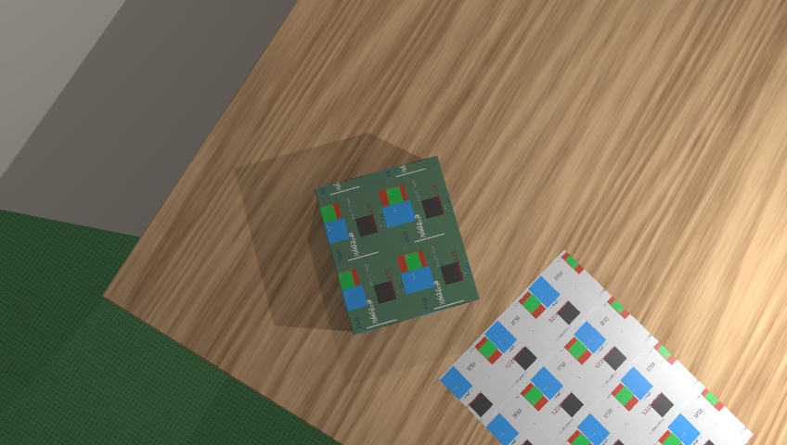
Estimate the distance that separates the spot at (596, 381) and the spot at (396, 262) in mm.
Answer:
roughly 269 mm
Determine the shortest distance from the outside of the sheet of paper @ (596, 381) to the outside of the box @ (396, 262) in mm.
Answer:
roughly 36 mm
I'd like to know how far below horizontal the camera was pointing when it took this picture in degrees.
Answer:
roughly 83 degrees
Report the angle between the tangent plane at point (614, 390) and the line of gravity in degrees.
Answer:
roughly 90 degrees
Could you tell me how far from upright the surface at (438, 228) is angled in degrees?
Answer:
roughly 90 degrees
